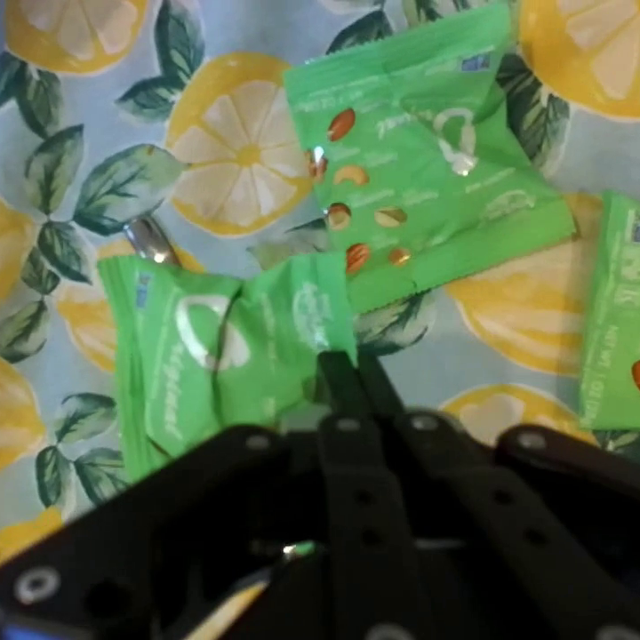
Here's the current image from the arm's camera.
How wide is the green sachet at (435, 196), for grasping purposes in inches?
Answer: 2.9 inches
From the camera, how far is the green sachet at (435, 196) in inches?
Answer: 9.7 inches
